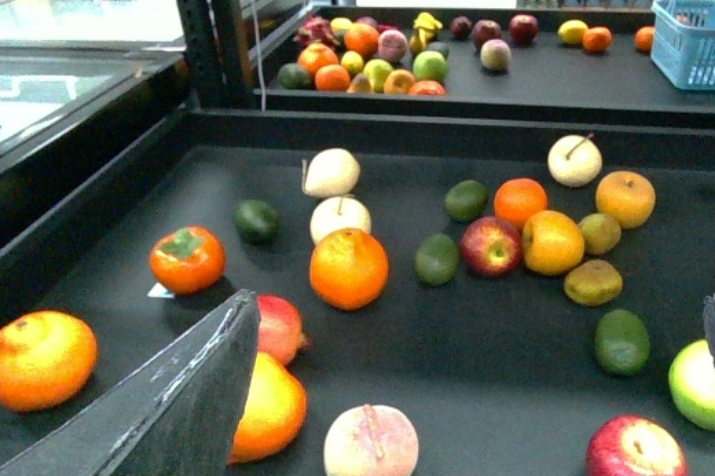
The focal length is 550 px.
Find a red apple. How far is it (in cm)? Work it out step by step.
Position in the image: (635, 465)
Edges: (586, 464), (685, 464)
Apparent span = 685 - 586 = 99 px
Physical span ~ 8.4 cm
Depth = focal length * physical span / apparent span = 550 * 8.4 / 99 = 46.7 cm
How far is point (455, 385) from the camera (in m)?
0.61
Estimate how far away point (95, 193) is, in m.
0.85
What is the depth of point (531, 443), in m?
0.55
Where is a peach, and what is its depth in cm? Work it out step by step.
Position in the image: (370, 447)
Edges: (324, 467), (417, 436)
Apparent span = sqrt((417 - 324)**2 + (467 - 436)**2) = 98 px
Physical span ~ 8.6 cm
Depth = focal length * physical span / apparent span = 550 * 8.6 / 98 = 48.3 cm
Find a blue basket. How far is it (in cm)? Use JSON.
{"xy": [706, 39], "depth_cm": 150.8}
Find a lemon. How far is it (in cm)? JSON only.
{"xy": [572, 30], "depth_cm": 196.5}
